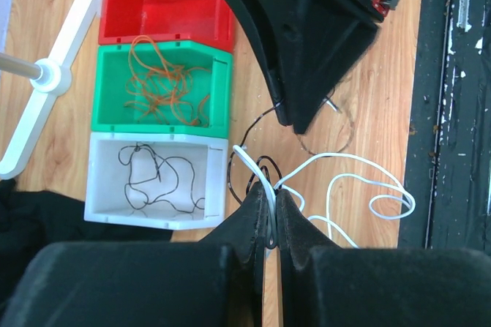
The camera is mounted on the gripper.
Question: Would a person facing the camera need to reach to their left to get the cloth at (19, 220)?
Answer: No

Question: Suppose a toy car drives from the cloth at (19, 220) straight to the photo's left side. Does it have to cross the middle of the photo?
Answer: No

